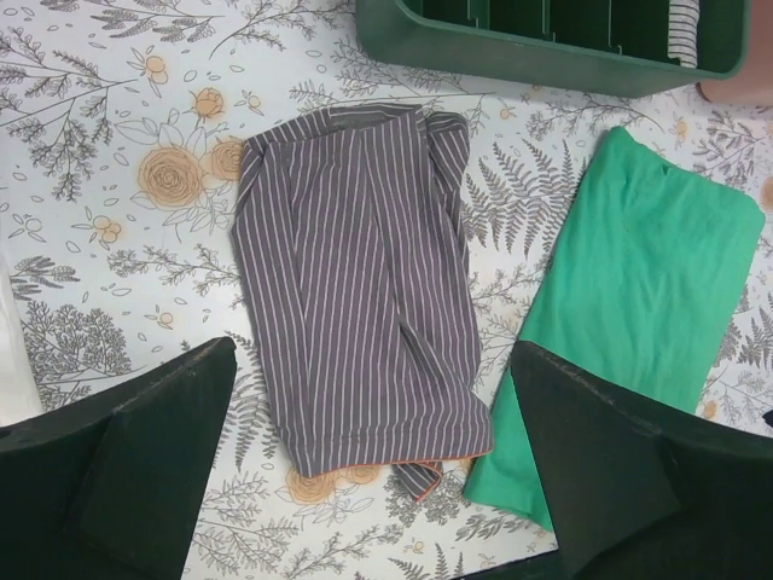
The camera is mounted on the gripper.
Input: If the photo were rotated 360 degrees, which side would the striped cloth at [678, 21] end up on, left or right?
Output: right
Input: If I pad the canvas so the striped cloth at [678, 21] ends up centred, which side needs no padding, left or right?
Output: left
